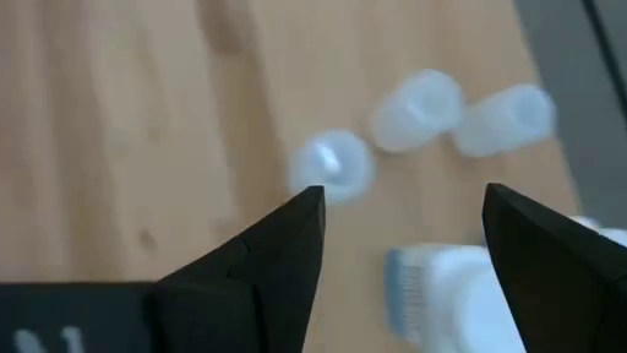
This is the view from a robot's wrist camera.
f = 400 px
Q1. What width must the gripper clear to close on the bottle at 418,113? (Unit: m)
A1. 0.031 m

Q2. From the camera, how far is the bottle at 418,113? (Unit: m)
A2. 0.188 m

